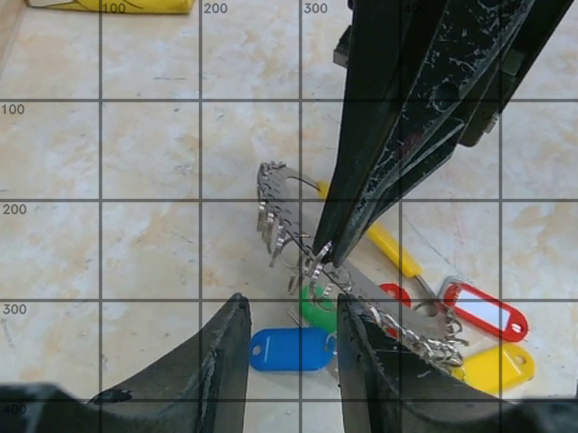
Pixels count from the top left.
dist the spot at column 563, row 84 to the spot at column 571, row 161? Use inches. 3.8 inches.
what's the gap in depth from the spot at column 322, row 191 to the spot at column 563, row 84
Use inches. 3.6 inches.
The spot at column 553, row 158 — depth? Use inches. 13.8 inches.
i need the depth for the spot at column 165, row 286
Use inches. 10.6 inches.
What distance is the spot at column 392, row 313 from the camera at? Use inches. 8.5 inches.
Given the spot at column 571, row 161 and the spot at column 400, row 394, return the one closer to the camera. The spot at column 400, row 394.
